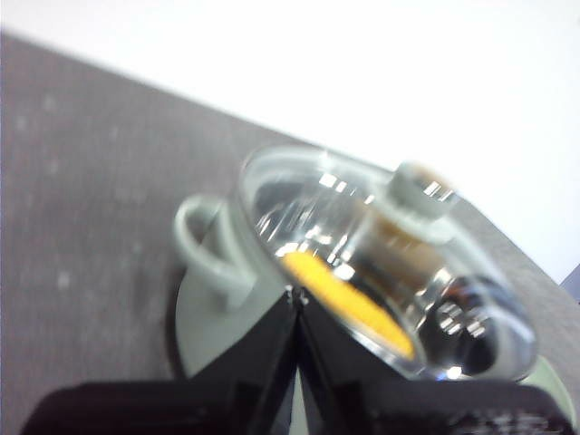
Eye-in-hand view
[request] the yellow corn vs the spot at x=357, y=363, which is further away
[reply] yellow corn
